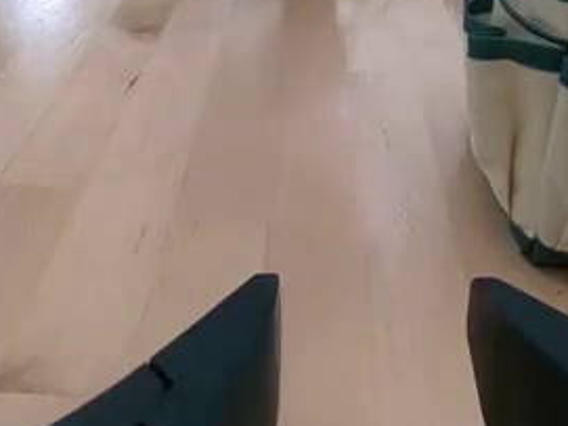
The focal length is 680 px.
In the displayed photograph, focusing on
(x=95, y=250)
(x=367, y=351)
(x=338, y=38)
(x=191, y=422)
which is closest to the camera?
(x=191, y=422)

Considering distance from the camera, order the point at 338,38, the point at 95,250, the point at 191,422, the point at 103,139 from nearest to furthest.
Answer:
the point at 191,422 < the point at 95,250 < the point at 103,139 < the point at 338,38

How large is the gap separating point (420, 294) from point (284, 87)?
210 mm

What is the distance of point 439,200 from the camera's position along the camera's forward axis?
35.9 centimetres

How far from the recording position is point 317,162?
0.386 m

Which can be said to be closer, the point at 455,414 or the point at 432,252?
the point at 455,414

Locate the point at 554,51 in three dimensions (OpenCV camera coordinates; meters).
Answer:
(0.110, -0.066, 0.269)

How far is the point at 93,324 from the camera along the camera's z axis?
281mm

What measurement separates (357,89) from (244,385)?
0.403 meters

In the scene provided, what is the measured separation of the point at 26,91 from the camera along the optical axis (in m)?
0.440

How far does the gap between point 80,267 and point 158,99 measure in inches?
6.46

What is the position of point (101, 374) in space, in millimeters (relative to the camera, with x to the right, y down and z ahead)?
(-68, 60, 260)

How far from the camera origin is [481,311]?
0.098 meters

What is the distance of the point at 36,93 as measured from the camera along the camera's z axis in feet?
1.438

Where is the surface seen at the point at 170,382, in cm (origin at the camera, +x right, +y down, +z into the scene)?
(-1.2, 1.7, 7.1)

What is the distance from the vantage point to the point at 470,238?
33.3 cm

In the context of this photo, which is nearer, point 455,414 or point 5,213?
point 455,414

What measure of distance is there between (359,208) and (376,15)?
281 millimetres

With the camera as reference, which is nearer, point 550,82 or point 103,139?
point 550,82

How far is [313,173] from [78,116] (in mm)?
152

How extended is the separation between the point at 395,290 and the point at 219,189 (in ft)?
0.366

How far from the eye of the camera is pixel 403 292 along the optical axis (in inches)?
11.84

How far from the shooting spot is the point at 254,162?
383 mm
